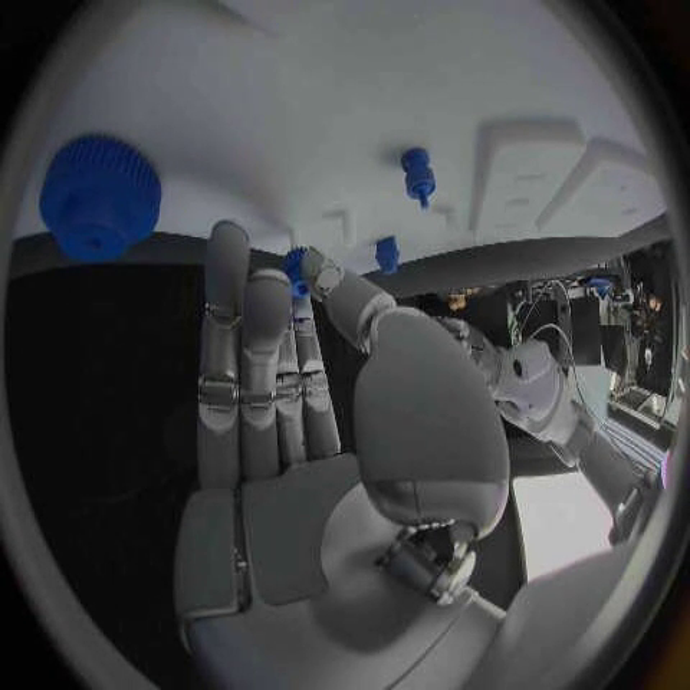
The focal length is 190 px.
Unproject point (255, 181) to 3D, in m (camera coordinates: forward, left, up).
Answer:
(0.077, 0.041, 0.064)

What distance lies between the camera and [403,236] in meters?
0.160

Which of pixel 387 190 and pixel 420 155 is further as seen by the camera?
pixel 387 190

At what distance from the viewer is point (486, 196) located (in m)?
0.082

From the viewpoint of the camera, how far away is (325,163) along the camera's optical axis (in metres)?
0.074

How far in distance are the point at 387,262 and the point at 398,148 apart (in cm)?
9.5

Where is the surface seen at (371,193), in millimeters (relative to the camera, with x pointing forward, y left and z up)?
(100, -19, 71)

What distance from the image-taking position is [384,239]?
0.161 m

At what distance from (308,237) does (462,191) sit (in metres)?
0.115

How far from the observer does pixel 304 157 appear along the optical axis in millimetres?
69

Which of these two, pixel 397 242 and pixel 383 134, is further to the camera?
pixel 397 242

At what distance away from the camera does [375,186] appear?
9.3cm

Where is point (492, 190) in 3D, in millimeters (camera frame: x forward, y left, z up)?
(76, -87, 70)

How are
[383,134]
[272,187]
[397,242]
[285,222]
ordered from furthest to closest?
[397,242] > [285,222] > [272,187] > [383,134]

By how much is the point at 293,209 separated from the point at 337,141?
5.1cm

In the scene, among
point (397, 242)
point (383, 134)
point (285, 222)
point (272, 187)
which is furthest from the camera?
point (397, 242)

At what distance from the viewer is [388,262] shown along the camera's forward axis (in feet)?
0.525

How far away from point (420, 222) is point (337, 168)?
8.6 centimetres

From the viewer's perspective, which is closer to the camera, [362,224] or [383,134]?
[383,134]

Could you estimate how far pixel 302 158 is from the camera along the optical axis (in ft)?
0.230

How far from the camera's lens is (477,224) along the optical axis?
119 mm
